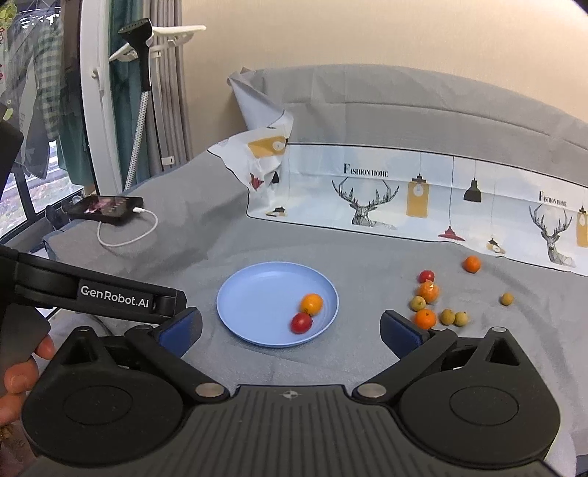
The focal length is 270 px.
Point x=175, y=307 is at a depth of 15.1 cm.
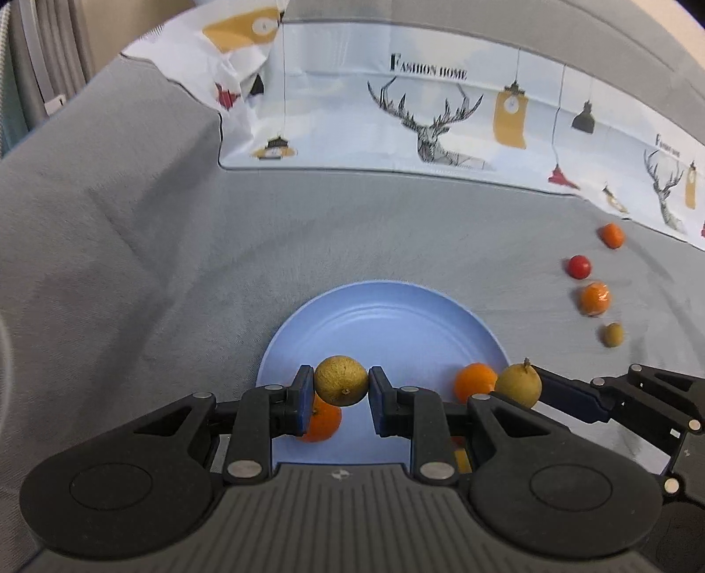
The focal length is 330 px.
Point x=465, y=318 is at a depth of 26.2 cm.
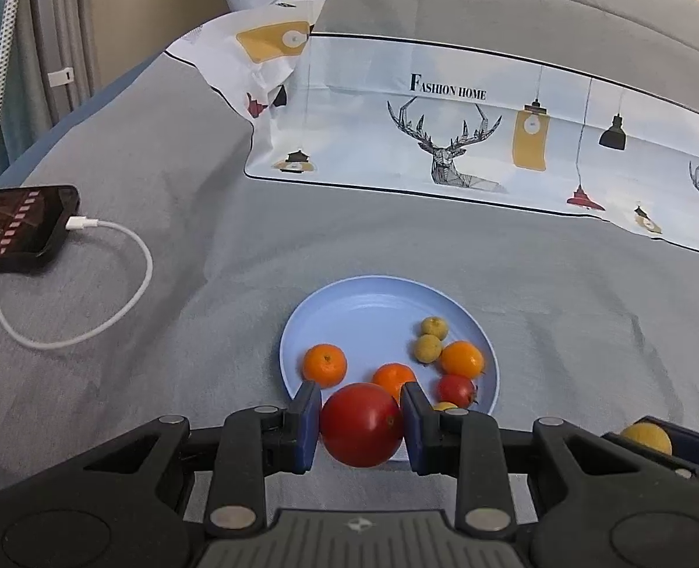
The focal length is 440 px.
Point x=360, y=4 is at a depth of 57.2 cm.
